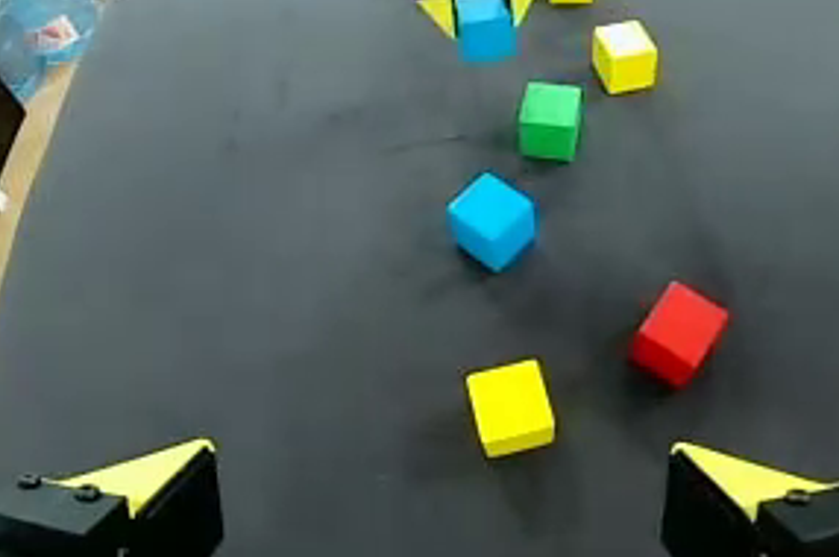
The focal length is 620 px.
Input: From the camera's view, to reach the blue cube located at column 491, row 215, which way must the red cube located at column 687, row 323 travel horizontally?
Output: left
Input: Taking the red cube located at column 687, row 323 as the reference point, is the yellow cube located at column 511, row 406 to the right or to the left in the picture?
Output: left
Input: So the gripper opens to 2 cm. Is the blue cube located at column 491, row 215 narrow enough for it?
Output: No
